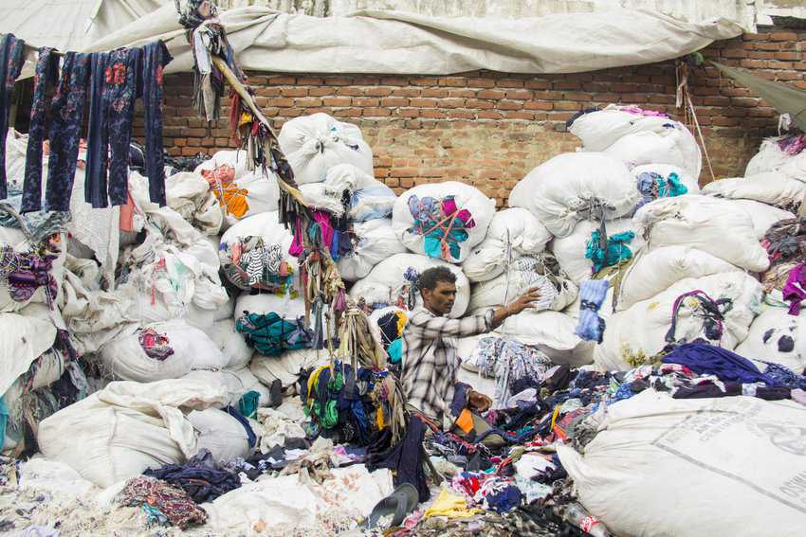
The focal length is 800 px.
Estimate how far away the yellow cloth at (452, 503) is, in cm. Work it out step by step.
Opposite edges: (425, 509), (481, 511)
True span ≈ 23.7 cm
Apparent span = √((481 - 425)² + (511 - 509)²) = 56 px
Distance from the camera = focal length × true span / apparent span = 800 × 23.7 / 56 = 338.6 cm
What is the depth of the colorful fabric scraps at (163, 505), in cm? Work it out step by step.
Opposite edges: (124, 485), (206, 520)
True span ≈ 37.5 cm
Apparent span = √((206 - 124)² + (520 - 485)²) = 89 px
Distance from the camera = focal length × true span / apparent span = 800 × 37.5 / 89 = 337.1 cm
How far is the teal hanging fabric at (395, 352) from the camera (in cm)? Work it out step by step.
Opposite edges: (396, 338), (395, 364)
True span ≈ 16.2 cm
Apparent span = √((396 - 395)² + (364 - 338)²) = 26 px
Distance from the camera = focal length × true span / apparent span = 800 × 16.2 / 26 = 498.5 cm
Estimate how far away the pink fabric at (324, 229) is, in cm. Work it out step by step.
Opposite edges: (315, 209), (329, 249)
True span ≈ 28.3 cm
Apparent span = √((329 - 315)² + (249 - 209)²) = 42 px
Distance from the camera = focal length × true span / apparent span = 800 × 28.3 / 42 = 539.0 cm
